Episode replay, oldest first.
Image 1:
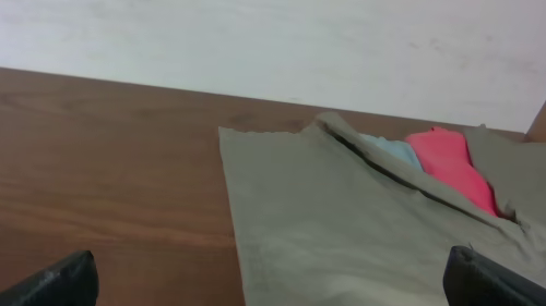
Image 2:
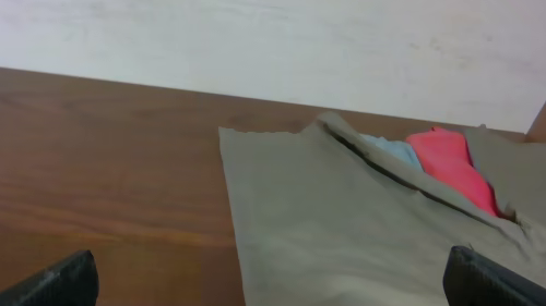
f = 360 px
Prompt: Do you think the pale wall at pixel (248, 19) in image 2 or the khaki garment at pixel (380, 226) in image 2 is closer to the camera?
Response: the khaki garment

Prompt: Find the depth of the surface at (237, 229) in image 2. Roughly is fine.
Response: 34 cm

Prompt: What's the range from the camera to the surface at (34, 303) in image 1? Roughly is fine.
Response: 7 cm

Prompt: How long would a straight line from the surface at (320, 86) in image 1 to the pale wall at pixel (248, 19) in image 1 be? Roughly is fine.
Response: 16 cm

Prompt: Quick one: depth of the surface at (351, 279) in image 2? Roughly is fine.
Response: 30 cm

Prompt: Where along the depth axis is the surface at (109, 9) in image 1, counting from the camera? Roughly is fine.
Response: 52 cm

